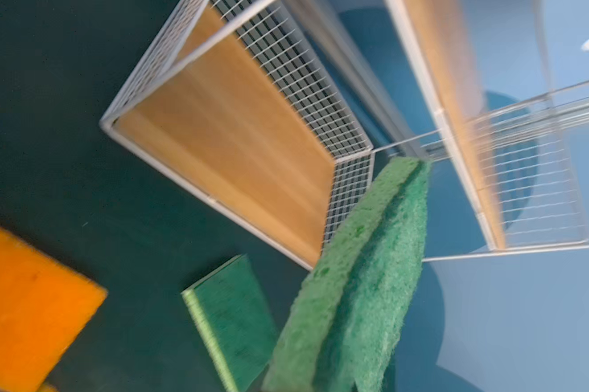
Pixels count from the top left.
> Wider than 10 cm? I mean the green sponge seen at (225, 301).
no
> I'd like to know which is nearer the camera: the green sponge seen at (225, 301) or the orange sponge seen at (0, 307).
the orange sponge
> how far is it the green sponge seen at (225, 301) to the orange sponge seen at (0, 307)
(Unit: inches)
6.0 in
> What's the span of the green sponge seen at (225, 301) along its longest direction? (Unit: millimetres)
117 mm
